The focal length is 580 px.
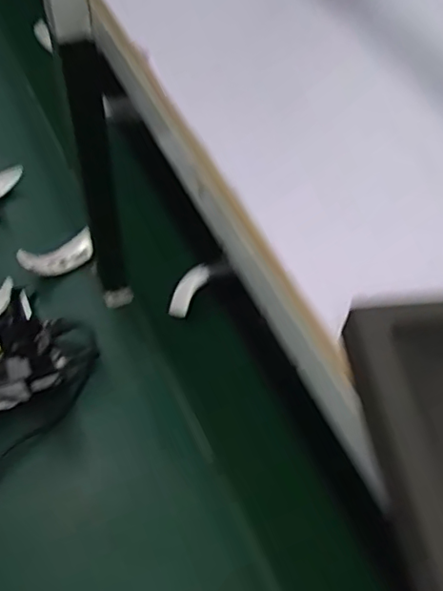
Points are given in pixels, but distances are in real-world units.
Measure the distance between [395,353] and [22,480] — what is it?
0.604 m

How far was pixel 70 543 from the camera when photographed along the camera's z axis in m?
0.761

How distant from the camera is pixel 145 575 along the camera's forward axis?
0.769 meters

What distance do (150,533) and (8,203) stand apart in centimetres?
70.6

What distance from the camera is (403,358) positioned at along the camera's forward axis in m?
0.347

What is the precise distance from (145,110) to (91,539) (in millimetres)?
587

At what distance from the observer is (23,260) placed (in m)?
0.947

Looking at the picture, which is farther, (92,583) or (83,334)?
(83,334)

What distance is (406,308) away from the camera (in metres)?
0.348

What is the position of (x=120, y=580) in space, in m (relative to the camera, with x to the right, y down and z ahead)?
(-0.147, 0.411, 0.764)

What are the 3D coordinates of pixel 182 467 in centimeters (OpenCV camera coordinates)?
(-5.6, 24.5, 78.6)

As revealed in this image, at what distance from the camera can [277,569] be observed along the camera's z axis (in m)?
0.803

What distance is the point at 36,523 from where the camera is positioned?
75.4 centimetres

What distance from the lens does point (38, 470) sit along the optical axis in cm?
77.1

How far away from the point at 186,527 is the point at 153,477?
89mm

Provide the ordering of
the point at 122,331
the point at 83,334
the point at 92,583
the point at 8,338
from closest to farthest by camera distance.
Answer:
the point at 8,338
the point at 92,583
the point at 83,334
the point at 122,331

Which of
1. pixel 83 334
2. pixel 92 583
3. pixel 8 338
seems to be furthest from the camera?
pixel 83 334

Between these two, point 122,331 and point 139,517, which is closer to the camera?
point 139,517

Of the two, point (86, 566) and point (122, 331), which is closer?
point (86, 566)

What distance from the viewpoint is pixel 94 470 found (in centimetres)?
78.8

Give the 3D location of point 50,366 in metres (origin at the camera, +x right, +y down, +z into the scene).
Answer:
(-0.238, 0.101, 0.793)

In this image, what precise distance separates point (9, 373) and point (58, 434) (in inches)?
4.32

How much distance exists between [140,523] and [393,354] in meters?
0.568
